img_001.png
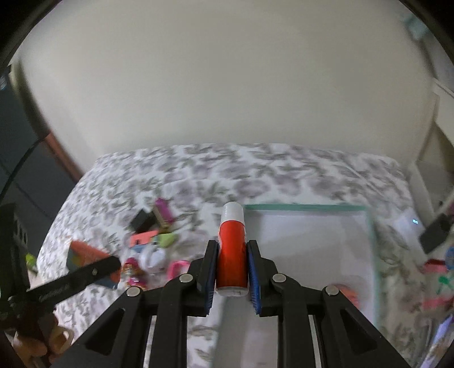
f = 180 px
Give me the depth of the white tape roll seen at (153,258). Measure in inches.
11.0 inches.
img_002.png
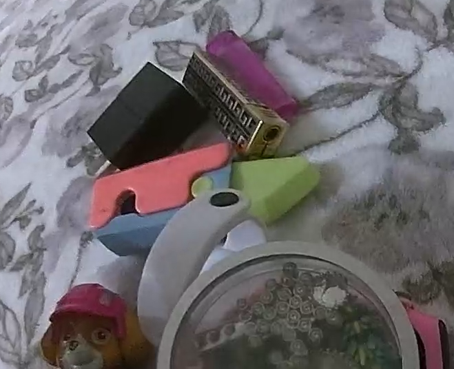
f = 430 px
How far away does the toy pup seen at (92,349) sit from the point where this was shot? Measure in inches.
5.8 inches.
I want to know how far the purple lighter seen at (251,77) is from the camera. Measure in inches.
8.4 inches.
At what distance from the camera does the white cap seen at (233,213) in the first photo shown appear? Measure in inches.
5.5 inches.
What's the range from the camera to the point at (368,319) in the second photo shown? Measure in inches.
3.6 inches.
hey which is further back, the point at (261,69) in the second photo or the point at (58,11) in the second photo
The point at (58,11) in the second photo.
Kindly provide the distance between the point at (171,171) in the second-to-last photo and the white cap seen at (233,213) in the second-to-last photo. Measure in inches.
14.8 inches.
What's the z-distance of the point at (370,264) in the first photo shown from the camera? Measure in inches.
8.0 inches.
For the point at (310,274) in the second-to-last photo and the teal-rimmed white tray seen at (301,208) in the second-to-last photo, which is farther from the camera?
The teal-rimmed white tray seen at (301,208) in the second-to-last photo.
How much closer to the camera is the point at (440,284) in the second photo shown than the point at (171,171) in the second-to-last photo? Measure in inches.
13.0 inches.
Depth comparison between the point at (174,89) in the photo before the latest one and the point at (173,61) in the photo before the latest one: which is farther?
The point at (174,89) in the photo before the latest one.
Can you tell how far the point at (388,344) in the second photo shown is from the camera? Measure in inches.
3.4 inches.
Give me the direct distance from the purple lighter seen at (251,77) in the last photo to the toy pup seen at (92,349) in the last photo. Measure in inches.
5.8 inches.
